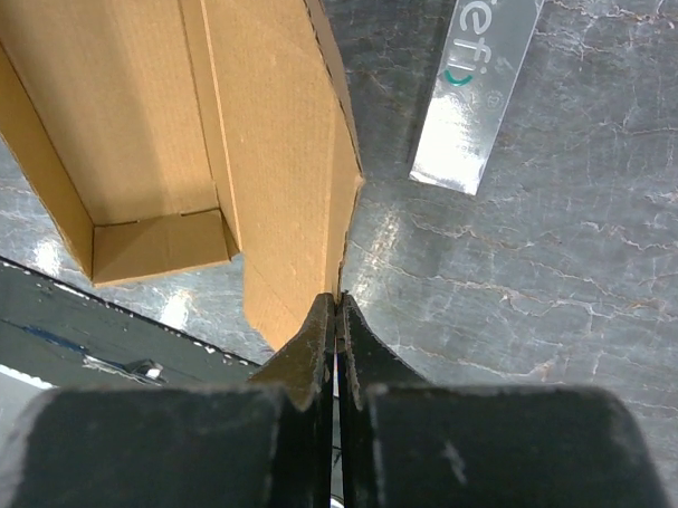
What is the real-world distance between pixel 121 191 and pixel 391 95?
18.7 centimetres

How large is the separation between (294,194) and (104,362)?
32.2 cm

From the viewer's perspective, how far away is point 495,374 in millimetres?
361

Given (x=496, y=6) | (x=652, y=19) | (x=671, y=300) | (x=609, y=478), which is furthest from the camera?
(x=671, y=300)

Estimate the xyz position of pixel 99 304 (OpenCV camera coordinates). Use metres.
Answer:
(-0.208, 0.044, 0.379)

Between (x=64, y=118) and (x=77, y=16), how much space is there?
0.058 m

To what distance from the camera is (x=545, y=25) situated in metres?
0.255

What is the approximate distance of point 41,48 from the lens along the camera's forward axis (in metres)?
0.217

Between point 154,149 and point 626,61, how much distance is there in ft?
0.960

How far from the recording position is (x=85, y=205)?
28.3cm

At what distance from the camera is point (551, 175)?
0.290 meters

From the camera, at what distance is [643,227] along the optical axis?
297mm

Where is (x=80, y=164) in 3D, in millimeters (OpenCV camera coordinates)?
(-157, -54, 264)

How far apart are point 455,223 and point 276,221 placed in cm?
15.5

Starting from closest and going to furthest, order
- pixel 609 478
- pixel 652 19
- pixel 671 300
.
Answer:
pixel 609 478 → pixel 652 19 → pixel 671 300

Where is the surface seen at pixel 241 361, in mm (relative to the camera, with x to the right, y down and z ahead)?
(-86, 95, 387)

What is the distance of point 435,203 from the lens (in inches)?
12.13

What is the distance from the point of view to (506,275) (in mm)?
324

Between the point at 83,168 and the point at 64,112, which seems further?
the point at 83,168

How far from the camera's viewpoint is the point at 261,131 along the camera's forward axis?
0.184 metres

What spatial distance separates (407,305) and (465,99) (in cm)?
16.3

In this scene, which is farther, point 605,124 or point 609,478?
point 605,124

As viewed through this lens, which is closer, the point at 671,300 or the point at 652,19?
the point at 652,19
